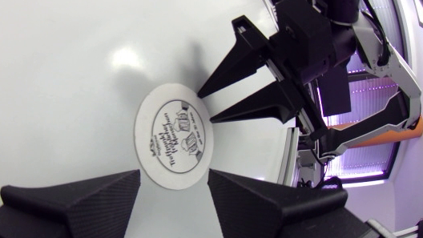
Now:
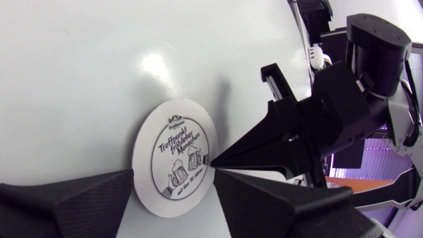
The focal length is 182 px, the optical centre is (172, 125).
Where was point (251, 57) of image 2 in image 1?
[219, 23]
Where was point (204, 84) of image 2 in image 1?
[184, 51]
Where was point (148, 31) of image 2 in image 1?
[126, 16]
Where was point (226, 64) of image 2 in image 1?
[198, 32]
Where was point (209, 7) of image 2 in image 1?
out of view
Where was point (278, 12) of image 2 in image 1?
out of view
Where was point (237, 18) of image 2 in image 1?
out of view
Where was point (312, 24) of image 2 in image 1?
out of view
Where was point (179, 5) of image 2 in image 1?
out of view
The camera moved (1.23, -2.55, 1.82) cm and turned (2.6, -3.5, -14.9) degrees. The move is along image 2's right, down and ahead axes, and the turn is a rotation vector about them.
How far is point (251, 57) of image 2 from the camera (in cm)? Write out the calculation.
Match in image 1: (219, 23)
Lens distortion: too large to triangulate
Estimated depth ≈ 24.4 cm
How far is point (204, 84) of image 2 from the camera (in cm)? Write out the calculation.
Match in image 1: (184, 51)
Lens distortion: too large to triangulate
Estimated depth ≈ 17.4 cm
